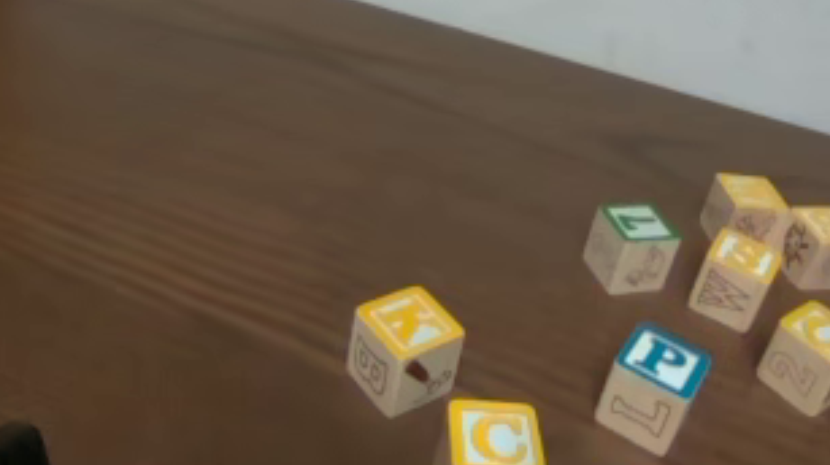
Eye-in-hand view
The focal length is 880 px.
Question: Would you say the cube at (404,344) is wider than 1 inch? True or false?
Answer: True

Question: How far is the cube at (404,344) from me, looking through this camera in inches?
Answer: 12.2 inches

